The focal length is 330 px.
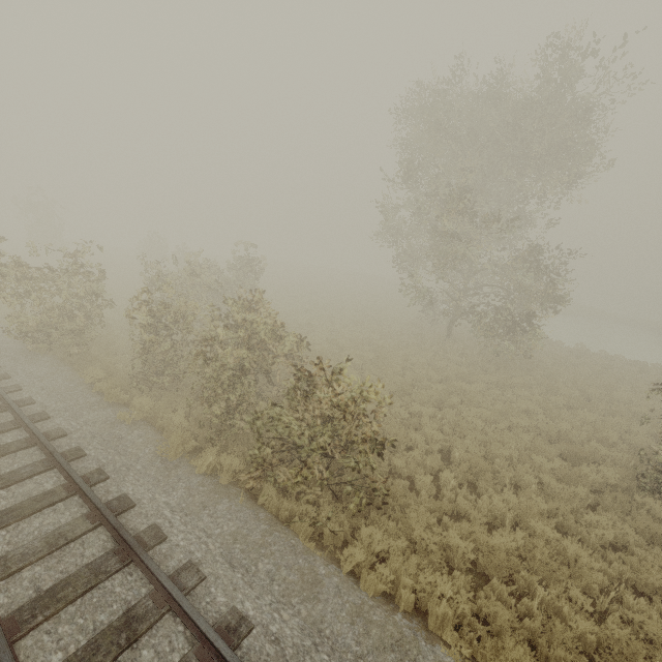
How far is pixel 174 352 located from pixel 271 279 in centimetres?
2706

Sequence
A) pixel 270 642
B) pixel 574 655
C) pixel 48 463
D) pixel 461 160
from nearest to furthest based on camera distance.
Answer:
1. pixel 270 642
2. pixel 574 655
3. pixel 48 463
4. pixel 461 160

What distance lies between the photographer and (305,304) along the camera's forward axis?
26906mm

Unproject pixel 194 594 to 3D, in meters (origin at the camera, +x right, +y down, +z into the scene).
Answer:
(-1.95, 3.77, 4.75)

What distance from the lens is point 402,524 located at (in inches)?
284

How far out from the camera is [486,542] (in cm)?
704

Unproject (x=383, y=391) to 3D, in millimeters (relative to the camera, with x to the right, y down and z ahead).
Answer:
(1910, 2212, 12102)

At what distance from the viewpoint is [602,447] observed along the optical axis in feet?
33.7

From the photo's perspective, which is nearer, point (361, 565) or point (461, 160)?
point (361, 565)

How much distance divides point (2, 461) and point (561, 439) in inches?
606

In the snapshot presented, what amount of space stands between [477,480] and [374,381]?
5665mm

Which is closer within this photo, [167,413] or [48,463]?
[48,463]

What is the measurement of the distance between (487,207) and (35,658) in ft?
77.2

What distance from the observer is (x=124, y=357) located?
41.8 feet

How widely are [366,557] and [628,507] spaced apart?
7.05 metres

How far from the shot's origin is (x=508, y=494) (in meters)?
8.18

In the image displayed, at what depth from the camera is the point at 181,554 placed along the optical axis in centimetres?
528

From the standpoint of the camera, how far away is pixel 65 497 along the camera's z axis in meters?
6.01

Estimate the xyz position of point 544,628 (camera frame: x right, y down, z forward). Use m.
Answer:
(3.33, 4.64, 5.16)

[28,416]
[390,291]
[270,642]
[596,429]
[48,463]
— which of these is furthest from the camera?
[390,291]

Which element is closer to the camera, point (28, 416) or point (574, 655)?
point (574, 655)
